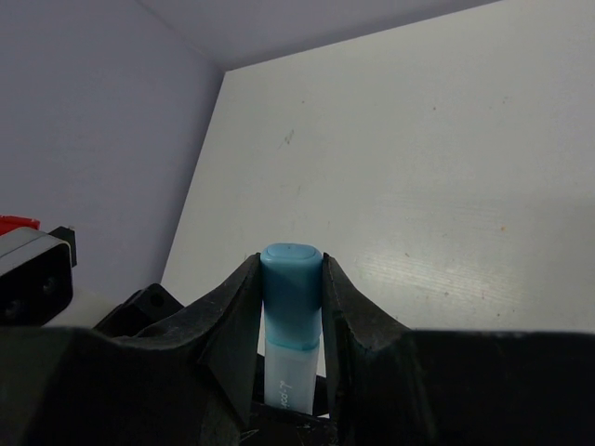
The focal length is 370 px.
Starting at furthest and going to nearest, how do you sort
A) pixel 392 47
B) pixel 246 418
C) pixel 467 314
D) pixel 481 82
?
pixel 392 47 → pixel 481 82 → pixel 467 314 → pixel 246 418

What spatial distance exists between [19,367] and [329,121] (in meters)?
0.57

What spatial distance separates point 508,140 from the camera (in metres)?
0.41

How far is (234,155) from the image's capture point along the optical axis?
2.298ft

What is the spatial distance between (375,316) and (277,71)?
2.247 ft

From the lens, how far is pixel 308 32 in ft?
2.05

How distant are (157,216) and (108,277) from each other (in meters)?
0.15

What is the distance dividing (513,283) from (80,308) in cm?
37.2

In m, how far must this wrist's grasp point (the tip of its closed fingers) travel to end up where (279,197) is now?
0.45

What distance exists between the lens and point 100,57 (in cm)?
63.8

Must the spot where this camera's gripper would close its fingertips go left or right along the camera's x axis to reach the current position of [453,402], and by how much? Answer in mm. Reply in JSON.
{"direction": "right", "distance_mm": 18}

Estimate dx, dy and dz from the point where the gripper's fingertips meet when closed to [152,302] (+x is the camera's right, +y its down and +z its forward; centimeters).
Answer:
(-7.9, 2.6, 5.1)

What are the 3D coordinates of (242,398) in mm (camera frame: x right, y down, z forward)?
(-17, 47, 97)

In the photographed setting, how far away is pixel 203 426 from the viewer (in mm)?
69

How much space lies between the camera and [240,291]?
106 mm

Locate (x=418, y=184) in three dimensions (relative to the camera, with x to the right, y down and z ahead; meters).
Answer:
(0.142, -0.046, 0.457)

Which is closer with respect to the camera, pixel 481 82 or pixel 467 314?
pixel 467 314

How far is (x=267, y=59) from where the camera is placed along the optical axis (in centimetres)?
73.0

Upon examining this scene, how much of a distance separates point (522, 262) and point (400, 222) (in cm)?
14.1

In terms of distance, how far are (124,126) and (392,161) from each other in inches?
19.77

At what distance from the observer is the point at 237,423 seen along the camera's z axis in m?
0.09

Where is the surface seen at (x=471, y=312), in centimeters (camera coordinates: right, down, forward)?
(17.5, 9.6, 38.1)

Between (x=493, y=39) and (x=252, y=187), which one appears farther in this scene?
(x=252, y=187)

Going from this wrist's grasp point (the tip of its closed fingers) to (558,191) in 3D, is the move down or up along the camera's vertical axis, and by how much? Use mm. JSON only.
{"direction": "up", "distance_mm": 48}

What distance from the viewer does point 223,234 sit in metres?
0.66

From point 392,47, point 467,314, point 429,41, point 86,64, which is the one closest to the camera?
point 467,314
